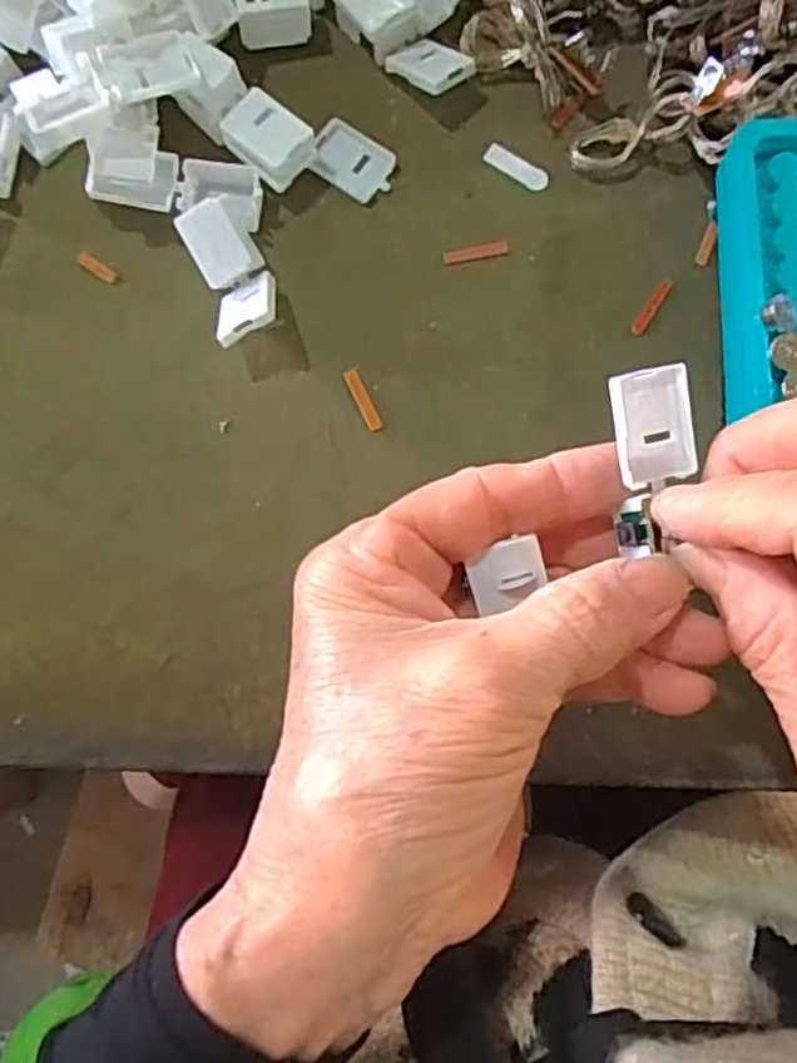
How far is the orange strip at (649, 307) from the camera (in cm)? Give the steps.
Endpoints: (669, 279), (633, 336)
Actual size ≈ 2.2 cm
Size in pixels = √((669 - 633)² + (336 - 279)²) = 67 px
Focal length ≈ 810 px
Distance = focal length × actual size / size in pixels = 810 × 2.2 / 67 = 26.6 cm
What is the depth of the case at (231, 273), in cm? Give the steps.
Endpoints: (206, 198), (255, 331)
Actual size ≈ 4.6 cm
Size in pixels = √((255 - 206)² + (331 - 198)²) = 142 px
Distance = focal length × actual size / size in pixels = 810 × 4.6 / 142 = 26.2 cm
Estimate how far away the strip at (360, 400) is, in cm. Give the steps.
Endpoints: (347, 369), (379, 431)
Actual size ≈ 2.3 cm
Size in pixels = √((379 - 347)² + (431 - 369)²) = 70 px
Distance = focal length × actual size / size in pixels = 810 × 2.3 / 70 = 26.6 cm
